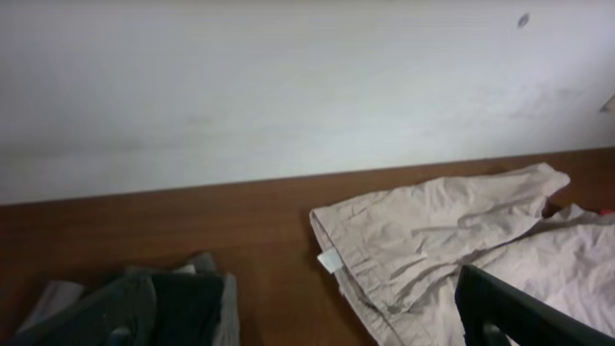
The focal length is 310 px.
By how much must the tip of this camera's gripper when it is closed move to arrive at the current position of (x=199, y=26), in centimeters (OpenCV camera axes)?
(-14.4, -23.0, 31.8)

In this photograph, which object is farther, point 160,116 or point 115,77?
point 160,116

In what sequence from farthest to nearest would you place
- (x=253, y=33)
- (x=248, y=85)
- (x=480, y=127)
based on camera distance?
1. (x=480, y=127)
2. (x=248, y=85)
3. (x=253, y=33)

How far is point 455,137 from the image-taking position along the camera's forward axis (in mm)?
683

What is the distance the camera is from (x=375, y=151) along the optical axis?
2.192 ft

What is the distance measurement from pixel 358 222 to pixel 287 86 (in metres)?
0.290

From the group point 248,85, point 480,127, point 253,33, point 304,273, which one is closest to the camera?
point 253,33

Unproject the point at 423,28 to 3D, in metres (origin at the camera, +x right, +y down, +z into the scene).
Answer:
(0.175, -0.222, 0.473)

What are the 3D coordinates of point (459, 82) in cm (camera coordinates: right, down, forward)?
(27.6, -16.7, 56.6)

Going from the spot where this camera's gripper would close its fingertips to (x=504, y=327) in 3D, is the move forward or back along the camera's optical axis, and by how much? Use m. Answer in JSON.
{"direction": "back", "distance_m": 0.021}

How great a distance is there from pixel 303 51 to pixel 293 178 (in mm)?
286

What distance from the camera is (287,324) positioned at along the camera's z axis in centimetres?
48.1

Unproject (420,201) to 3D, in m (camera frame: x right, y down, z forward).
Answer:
(0.232, 0.057, 0.645)

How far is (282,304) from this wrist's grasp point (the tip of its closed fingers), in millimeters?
443

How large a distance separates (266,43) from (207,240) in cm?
35.3

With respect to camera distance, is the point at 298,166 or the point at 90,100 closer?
the point at 90,100

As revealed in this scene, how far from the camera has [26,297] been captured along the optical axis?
48.0cm

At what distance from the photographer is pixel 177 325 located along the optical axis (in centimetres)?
38.7

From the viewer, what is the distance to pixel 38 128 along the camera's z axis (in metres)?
0.484

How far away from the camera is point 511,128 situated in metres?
0.693

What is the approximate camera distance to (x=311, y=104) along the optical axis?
0.544 metres

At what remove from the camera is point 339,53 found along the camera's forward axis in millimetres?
480

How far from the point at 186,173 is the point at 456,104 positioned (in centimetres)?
54.7

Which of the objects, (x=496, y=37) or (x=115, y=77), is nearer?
(x=115, y=77)

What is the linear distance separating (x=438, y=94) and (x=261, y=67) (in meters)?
0.331

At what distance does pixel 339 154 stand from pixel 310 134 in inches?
3.59

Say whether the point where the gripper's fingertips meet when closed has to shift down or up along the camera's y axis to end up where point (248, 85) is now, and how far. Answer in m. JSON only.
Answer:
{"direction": "up", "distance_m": 0.174}
